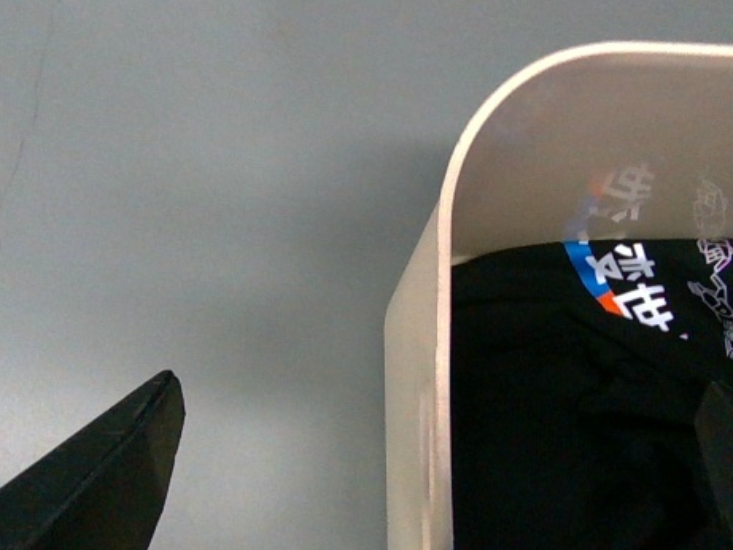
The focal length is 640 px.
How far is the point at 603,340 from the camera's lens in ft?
1.07

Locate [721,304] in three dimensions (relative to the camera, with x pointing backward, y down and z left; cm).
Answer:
(-33.1, 1.6, -18.8)

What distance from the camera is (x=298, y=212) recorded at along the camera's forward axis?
369 mm

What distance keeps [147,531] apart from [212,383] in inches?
10.23

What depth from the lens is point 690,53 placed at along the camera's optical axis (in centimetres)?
15.4

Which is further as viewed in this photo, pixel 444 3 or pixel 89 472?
pixel 444 3

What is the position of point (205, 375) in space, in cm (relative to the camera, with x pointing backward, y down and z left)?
(-34.5, 5.5, 8.7)

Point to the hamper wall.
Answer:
(418, 415)

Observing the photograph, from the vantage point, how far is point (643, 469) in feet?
1.02

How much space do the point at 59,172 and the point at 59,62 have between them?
0.228 feet

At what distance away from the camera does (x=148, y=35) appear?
0.39 m

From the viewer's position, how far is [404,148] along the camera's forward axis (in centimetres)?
38.2

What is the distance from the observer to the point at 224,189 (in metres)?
0.37

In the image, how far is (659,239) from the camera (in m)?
0.34

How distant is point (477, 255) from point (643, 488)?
0.14 metres

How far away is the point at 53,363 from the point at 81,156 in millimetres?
119

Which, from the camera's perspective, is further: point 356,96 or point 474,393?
point 356,96

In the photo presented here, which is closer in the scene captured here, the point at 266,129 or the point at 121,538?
the point at 121,538
